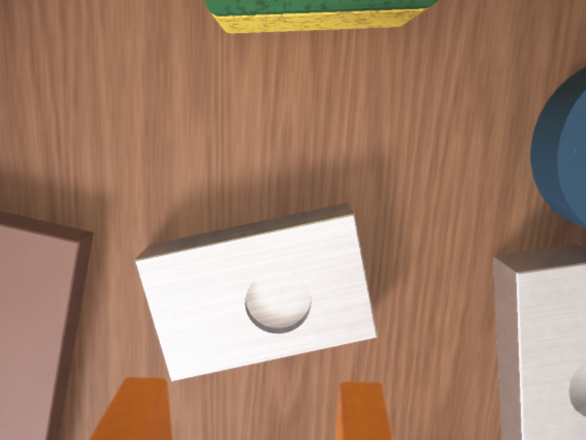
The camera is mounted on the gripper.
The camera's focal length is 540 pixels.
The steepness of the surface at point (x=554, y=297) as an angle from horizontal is 0 degrees.
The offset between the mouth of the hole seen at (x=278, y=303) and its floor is 0.5 cm.
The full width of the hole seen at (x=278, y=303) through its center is 2.2 cm.
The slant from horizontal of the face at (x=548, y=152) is 90 degrees.
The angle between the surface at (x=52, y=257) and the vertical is 90 degrees.
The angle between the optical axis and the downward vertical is 12 degrees.
